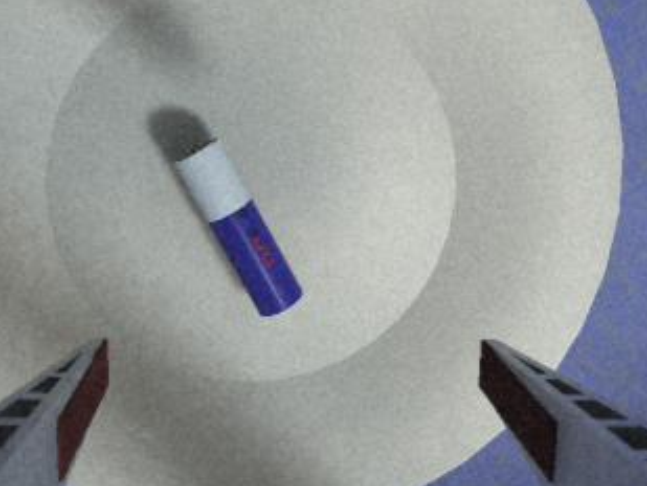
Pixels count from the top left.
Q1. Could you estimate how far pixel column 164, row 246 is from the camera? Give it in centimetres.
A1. 25.4 centimetres

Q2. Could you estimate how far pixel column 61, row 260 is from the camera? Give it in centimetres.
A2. 25.0 centimetres

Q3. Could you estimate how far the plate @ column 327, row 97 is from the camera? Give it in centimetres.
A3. 24.8 centimetres

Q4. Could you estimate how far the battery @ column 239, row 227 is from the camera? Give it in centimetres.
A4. 23.8 centimetres

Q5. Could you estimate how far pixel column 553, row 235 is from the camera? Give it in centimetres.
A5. 26.3 centimetres

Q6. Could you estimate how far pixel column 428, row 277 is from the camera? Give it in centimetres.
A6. 27.1 centimetres

